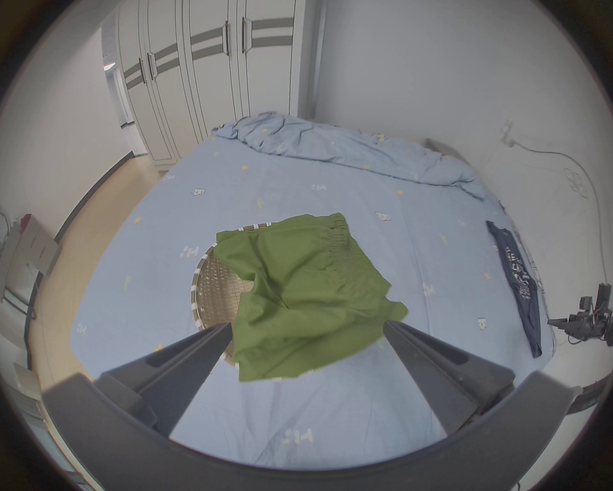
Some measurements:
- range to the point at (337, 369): 251 mm
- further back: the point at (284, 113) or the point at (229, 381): the point at (284, 113)
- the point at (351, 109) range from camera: 1205 mm
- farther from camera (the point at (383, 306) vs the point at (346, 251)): the point at (346, 251)
